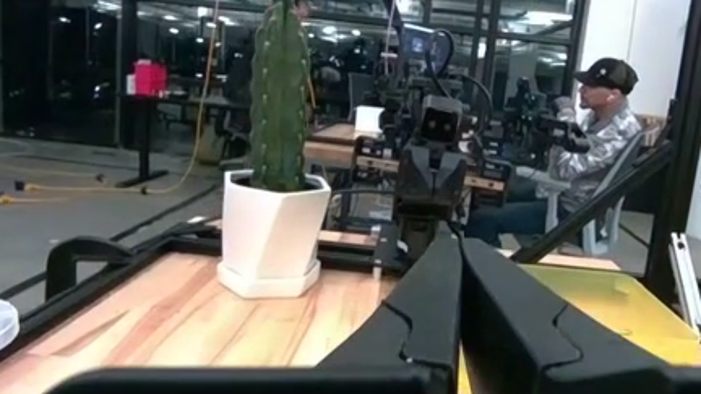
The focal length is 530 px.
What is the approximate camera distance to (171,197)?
4313 millimetres

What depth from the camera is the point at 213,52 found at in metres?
4.57

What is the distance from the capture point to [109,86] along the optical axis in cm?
495.8

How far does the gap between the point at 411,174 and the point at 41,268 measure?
9.520 feet

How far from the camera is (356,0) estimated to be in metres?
4.39

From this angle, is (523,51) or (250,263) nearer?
(250,263)

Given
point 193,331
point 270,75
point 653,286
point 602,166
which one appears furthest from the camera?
point 602,166

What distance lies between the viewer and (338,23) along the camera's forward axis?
4.44m

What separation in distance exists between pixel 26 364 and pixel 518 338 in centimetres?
56.0

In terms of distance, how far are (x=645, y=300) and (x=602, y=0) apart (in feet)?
13.78

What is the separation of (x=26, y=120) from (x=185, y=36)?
67.62 inches

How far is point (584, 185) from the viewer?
6.161 ft

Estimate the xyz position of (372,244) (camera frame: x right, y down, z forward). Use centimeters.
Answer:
(3.9, 7.8, 89.0)

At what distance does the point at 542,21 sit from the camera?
429.2 cm

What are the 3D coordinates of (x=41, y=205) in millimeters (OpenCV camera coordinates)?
(-2178, 51, 4018)

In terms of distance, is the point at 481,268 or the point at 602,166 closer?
the point at 481,268

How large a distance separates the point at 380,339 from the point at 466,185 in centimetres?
56.7

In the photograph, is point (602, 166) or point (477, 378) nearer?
point (477, 378)

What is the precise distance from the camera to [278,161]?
0.67 meters

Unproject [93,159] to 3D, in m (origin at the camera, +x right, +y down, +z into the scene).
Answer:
(-2.280, -0.342, 4.993)

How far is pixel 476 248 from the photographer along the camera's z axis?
0.10 meters

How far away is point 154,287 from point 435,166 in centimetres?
38.0

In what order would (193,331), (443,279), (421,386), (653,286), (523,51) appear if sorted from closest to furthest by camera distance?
(421,386) → (443,279) → (193,331) → (653,286) → (523,51)
